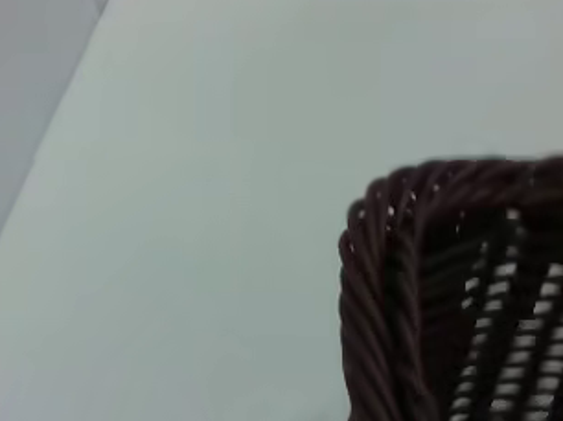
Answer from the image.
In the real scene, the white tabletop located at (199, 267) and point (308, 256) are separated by 0.051 meters, point to point.
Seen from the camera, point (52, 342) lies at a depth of 0.504 meters.
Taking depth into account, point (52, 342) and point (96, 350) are 0.023 meters apart.
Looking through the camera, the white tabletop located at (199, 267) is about 0.524 meters away.
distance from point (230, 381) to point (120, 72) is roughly 0.228 meters
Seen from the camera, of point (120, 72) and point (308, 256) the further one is point (120, 72).
